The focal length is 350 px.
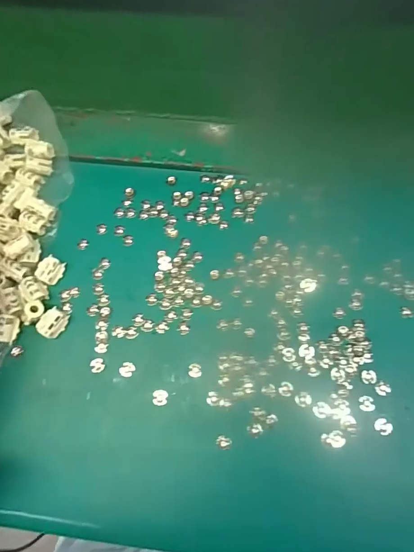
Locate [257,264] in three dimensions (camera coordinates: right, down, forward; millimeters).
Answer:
(44, -10, 307)

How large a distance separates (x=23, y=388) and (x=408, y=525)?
0.981ft

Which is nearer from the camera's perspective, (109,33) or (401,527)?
(401,527)

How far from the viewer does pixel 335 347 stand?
283 mm

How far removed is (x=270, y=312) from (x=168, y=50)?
42.5 centimetres

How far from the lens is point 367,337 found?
0.284m

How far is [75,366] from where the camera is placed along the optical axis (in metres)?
0.284

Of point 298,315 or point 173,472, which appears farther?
point 298,315

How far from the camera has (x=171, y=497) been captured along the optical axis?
254 mm

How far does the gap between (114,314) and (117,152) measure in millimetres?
157

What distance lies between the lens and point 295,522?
24.6 cm

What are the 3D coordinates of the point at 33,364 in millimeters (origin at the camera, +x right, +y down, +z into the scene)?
(-140, 71, 285)

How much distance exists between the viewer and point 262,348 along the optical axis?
28.5cm

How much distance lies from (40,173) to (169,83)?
289 mm

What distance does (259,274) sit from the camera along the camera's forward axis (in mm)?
304

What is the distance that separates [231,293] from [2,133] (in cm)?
26.0

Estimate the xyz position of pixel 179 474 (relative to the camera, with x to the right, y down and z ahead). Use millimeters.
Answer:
(-20, 145, 260)

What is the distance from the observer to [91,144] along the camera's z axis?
1.109ft

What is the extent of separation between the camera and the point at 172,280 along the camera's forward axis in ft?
0.998

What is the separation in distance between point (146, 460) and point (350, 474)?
0.149 meters

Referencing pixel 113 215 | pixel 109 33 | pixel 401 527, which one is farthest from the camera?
pixel 109 33

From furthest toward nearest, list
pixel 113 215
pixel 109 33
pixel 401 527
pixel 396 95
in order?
pixel 396 95 > pixel 109 33 > pixel 113 215 > pixel 401 527

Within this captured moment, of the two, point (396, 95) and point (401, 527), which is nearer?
point (401, 527)
